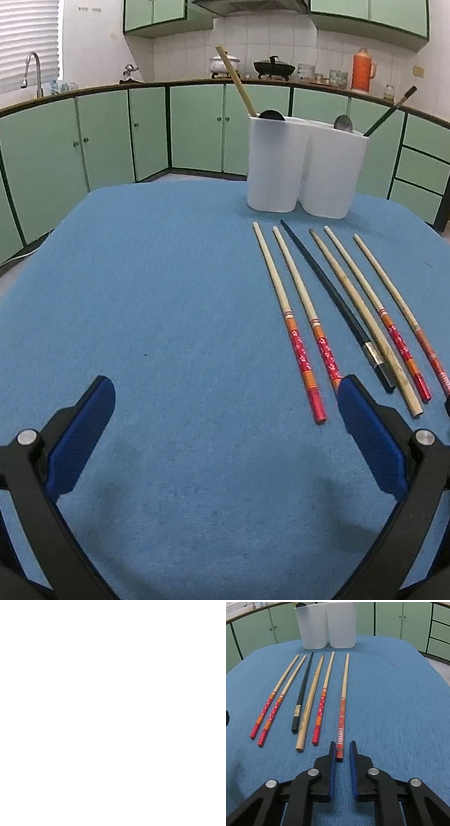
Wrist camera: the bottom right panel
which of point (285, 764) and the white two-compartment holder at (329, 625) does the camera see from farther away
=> The white two-compartment holder at (329, 625) is farther.
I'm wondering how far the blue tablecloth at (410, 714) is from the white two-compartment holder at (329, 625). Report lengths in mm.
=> I'd say 274 mm.
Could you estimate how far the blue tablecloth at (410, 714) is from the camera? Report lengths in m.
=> About 0.150 m from the camera.
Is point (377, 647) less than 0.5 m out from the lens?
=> yes
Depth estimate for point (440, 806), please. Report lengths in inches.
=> I'd estimate 1.6 in.
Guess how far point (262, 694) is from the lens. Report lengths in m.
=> The depth is 0.211 m.
